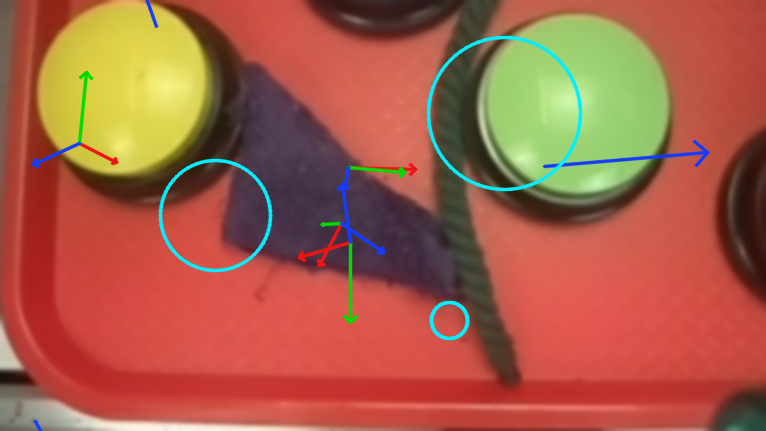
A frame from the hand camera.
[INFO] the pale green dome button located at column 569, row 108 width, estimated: 7.9 centimeters.
